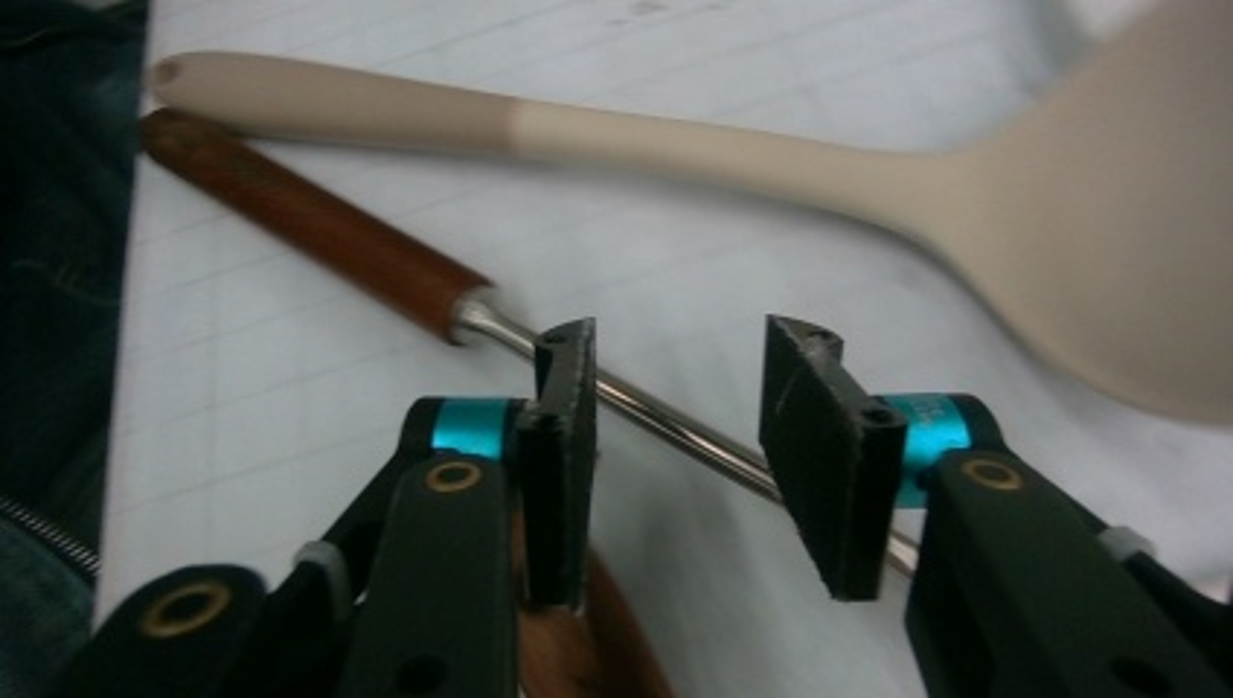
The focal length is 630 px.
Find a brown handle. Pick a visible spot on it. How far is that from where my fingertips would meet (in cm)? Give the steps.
Where the fingertips would meet: at (667, 384), depth ≈ 11.2 cm
Brown handle: at (396, 269), depth ≈ 13.8 cm
Ahead = object depth - fingertip depth = 13.8 - 11.2 = 2.6 cm
Right of the fingertips ≈ -5.7 cm
Down from the fingertips ≈ -2.4 cm
Total distance = √(ahead² + right² + down²) = √(2.6² + (-5.7)² + (-2.4)²) = 6.7 cm
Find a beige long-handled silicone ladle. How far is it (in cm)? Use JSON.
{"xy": [1071, 210], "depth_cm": 12.2}
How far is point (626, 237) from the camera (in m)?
0.155
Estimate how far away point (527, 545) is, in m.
0.073
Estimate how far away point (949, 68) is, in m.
0.160
